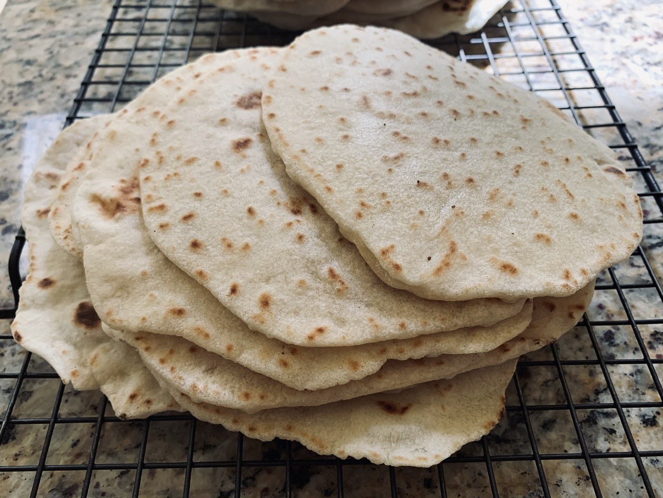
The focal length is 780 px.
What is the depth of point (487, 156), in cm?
34.6
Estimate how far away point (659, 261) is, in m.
0.403
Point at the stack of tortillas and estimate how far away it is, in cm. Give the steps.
Position in the image: (319, 244)
Edges: (31, 267), (639, 220)
Apparent size = sqrt((639 - 31)**2 + (267 - 220)**2) = 610 px
Actual size ~ 25.5 cm
Depth = focal length * actual size / apparent size = 780 * 25.5 / 610 = 32.6 cm
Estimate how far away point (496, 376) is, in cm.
33.3
